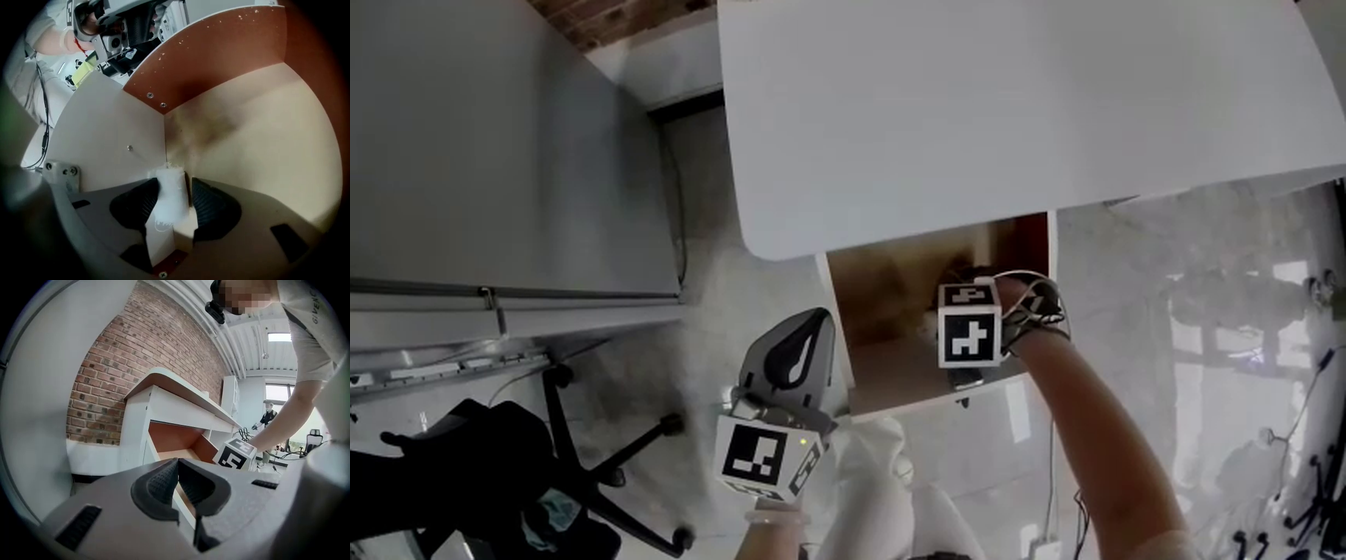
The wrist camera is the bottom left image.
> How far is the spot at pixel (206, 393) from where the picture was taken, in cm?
That's 103.4 centimetres.
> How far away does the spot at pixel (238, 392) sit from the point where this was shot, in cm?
Depth: 183.8 centimetres.
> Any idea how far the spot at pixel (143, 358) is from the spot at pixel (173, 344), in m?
It's about 0.434 metres.
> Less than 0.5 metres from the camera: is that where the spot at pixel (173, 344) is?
No.
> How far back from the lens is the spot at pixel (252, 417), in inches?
79.4 inches or so.
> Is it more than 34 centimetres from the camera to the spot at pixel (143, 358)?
Yes.
